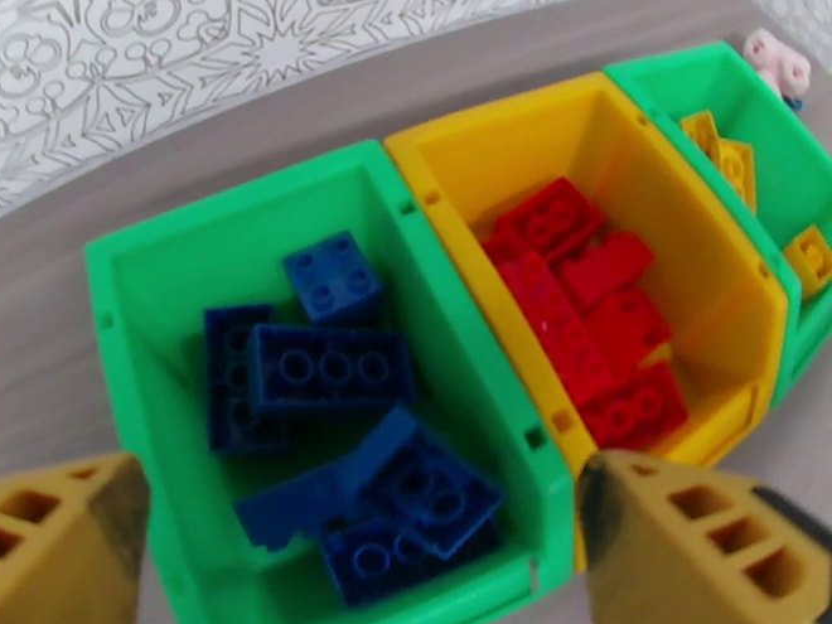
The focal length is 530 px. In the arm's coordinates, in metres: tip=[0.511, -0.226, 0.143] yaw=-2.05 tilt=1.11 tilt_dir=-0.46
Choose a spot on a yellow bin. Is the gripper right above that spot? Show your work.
Yellow bin: at (504, 127)
Going straight down, the gripper lands at: (361, 527)
Gap right in the image ≈ 0.061 m
Gap up in the image ≈ 0.147 m
Image right, in the arm's axes = (cos(yaw), sin(yaw)) = (cos(-2.05), sin(-2.05)) = (-0.461, -0.887)
Image up, in the arm's axes = (-sin(yaw), cos(yaw)) = (0.887, -0.461)
Move = gap right * image right + gap up * image up = 0.061 * (-0.461, -0.887) + 0.147 * (0.887, -0.461) = (0.102, -0.122) m
Goal = tip + move = (0.511, -0.226) + (0.102, -0.122) = (0.613, -0.348) m
Length of the move = sqrt(0.102^2 + (-0.122)^2) = 0.159 m
Lined up (within 0.02 m)? 0.159 >= 0.02, so no
